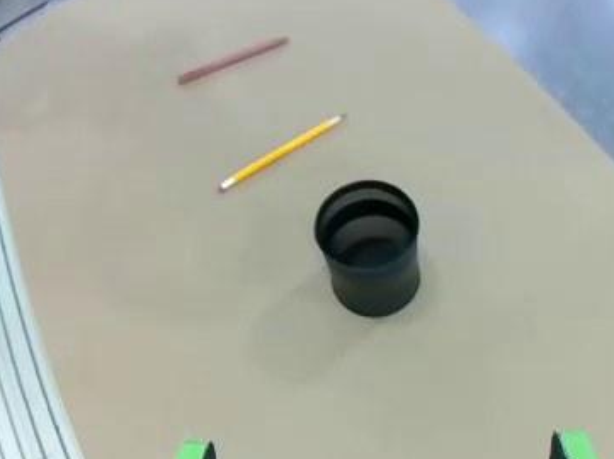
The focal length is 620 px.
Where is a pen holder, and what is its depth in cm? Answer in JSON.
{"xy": [368, 220], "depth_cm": 53.0}
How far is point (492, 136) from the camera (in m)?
0.631
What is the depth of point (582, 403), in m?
0.507
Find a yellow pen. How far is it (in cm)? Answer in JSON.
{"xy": [284, 150], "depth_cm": 63.8}
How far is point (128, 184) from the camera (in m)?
0.642
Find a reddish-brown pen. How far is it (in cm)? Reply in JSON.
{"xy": [198, 73], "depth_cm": 69.9}
